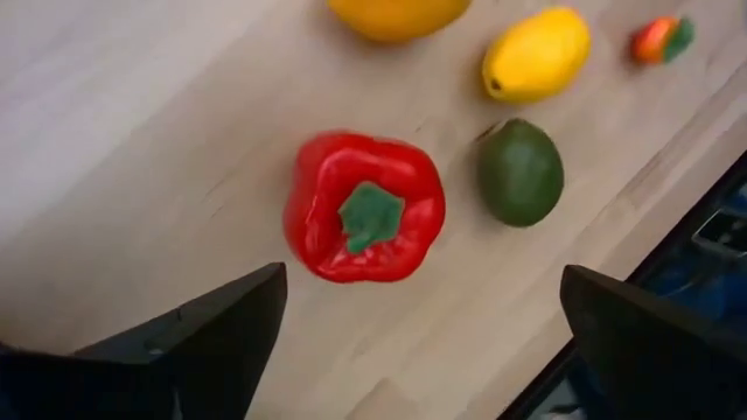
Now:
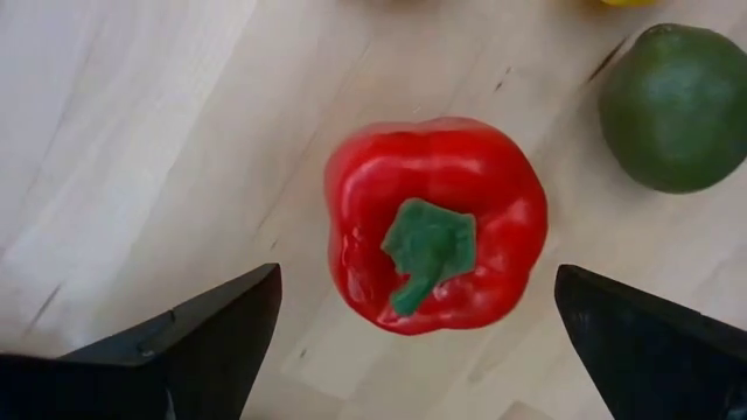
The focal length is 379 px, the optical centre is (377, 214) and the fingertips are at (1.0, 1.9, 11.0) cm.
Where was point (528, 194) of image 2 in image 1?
[436, 196]
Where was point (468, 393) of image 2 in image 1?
[349, 368]
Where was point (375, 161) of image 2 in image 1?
[346, 151]
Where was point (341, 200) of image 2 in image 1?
[317, 172]
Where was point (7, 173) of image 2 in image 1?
out of view
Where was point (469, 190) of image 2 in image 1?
[405, 184]
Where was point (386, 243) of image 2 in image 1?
[342, 209]
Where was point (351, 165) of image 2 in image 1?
[328, 150]
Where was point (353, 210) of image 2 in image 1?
[324, 182]
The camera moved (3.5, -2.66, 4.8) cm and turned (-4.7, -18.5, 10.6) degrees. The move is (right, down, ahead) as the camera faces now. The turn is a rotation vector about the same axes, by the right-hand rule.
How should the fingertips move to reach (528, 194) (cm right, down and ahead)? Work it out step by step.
In image 1: (436, 196)
Lens distortion: small
Corrected for the turn = (436, 196) rotated by (4.7, 18.5, -10.6) degrees = (565, 137)
Shift in y = 137 - 194 = -57 px
Pixels from centre = 137 - 214 = -77 px
Depth = (focal length · move down - pixels from centre · move ahead) / shift = (379 · (-2.66) - (-77) · 4.8) / (-57) = (-1008.14 - (-369.6)) / (-57) = -638.54 / (-57) = 11.2 cm
Right of the camera = (x - centre x) · depth / focal length = (528 - 377) · 11.2 / 379 = 4.5 cm
Down from the camera = (y - centre y) · depth / focal length = (194 - 214) · 11.2 / 379 = -0.6 cm
From the fingertips = (right, down, depth) - fingertips = (4.5, -0.6, 11.2) - (1.0, 1.9, 11.0) = (3.5, -2.5, 0.2) cm
Would the fingertips close on that exact spot? no
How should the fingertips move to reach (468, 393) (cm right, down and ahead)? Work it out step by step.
In image 1: (349, 368)
Lens distortion: small
Corrected for the turn = (349, 368) rotated by (4.7, 18.5, -10.6) degrees = (499, 329)
Shift in y = 329 - 393 = -64 px
Pixels from centre = 329 - 214 = 115 px
Depth = (focal length · move down - pixels from centre · move ahead) / shift = (379 · (-2.66) - 115 · 4.8) / (-64) = (-1008.14 - 552) / (-64) = -1560.14 / (-64) = 24.4 cm
Right of the camera ≈ 5.9 cm
Down from the camera ≈ 11.7 cm
From the fingertips = (right, down, depth) - fingertips = (5.9, 11.7, 24.4) - (1.0, 1.9, 11.0) = (4.9, 9.8, 13.4) cm
Would the fingertips close on that exact spot? no
